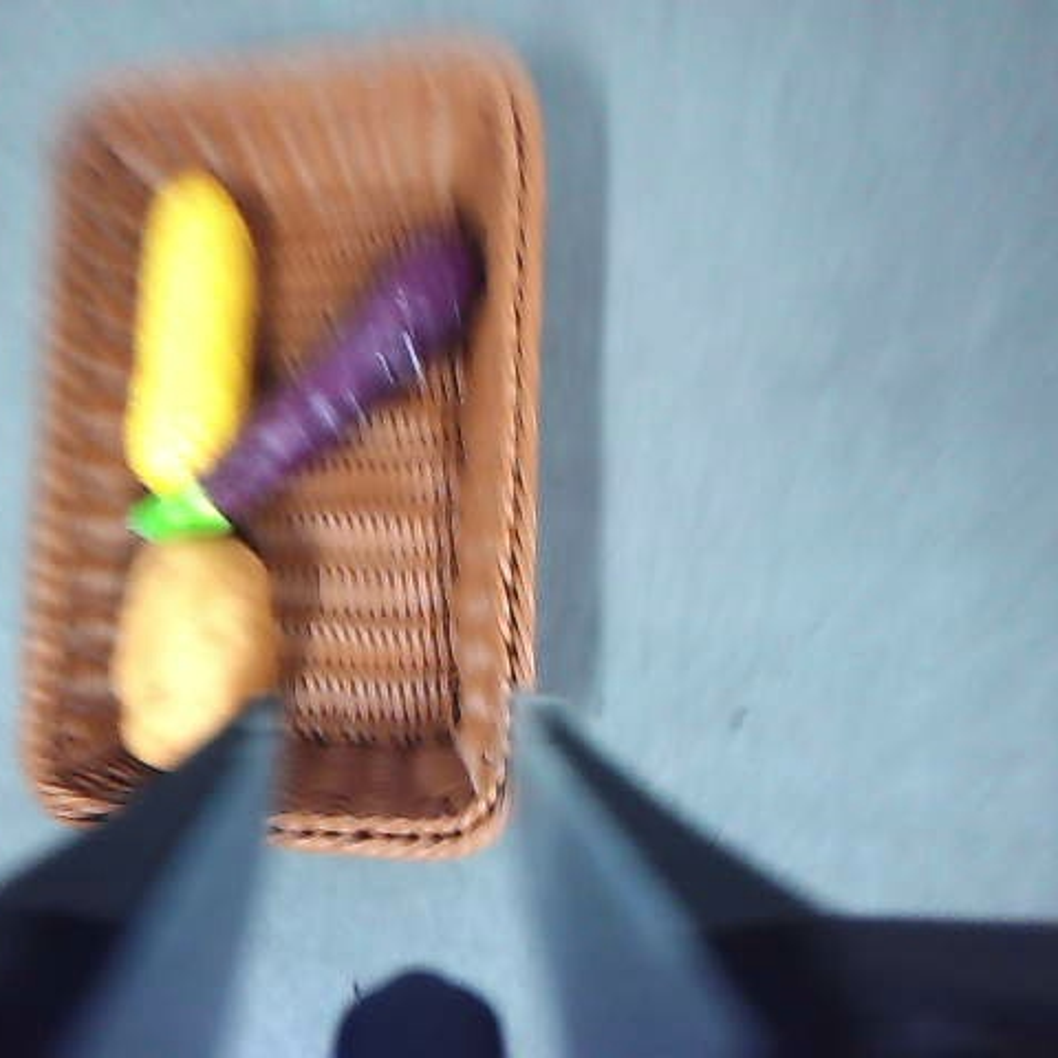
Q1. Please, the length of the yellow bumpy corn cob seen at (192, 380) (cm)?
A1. About 13.2 cm, I think.

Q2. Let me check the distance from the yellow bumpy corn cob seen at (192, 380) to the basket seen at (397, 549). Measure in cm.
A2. About 10.7 cm apart.

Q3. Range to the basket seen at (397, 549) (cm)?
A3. About 41.1 cm from the camera.

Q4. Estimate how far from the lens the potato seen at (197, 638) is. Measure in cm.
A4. Around 35.9 cm.

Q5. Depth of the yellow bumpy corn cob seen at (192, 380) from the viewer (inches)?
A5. The yellow bumpy corn cob seen at (192, 380) sits about 15.3 in away.

